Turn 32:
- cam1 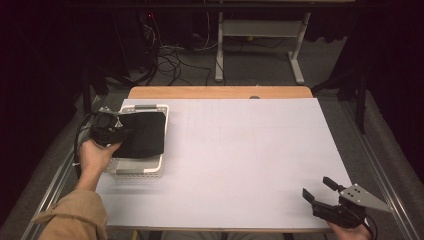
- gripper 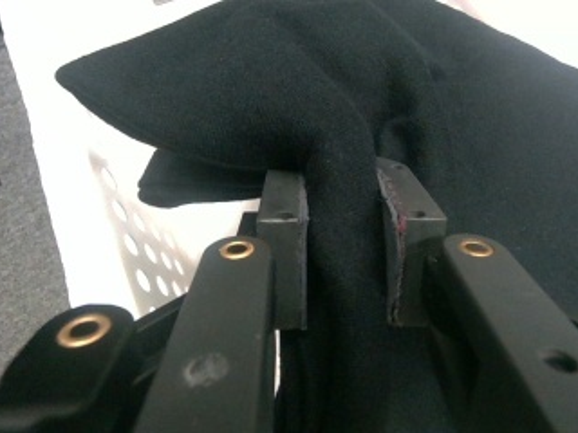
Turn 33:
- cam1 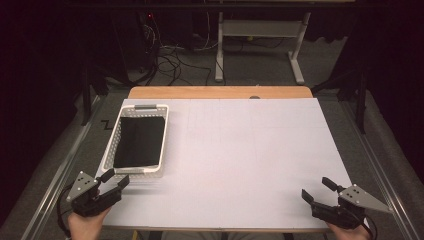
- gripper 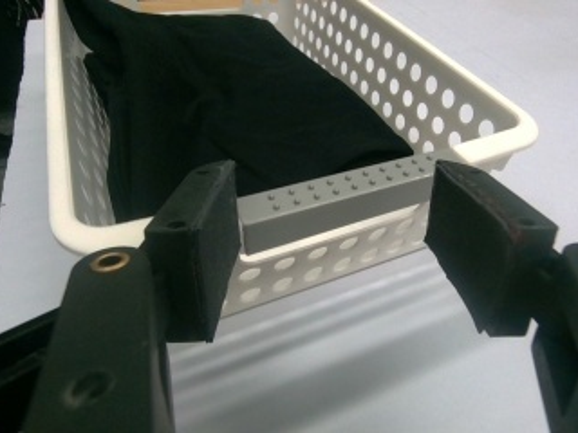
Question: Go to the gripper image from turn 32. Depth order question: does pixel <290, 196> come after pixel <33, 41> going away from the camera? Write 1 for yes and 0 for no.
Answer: 0

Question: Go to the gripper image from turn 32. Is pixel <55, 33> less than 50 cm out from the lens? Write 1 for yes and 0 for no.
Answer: 1

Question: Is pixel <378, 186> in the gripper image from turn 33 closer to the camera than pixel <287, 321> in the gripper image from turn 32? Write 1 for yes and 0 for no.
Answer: 0

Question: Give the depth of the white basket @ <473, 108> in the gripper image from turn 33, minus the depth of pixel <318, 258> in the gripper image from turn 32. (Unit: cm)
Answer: 8.5 cm

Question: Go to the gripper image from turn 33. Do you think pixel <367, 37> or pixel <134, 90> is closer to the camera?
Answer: pixel <134, 90>

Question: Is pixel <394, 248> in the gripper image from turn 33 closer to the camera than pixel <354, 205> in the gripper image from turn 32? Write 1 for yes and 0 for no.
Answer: 0

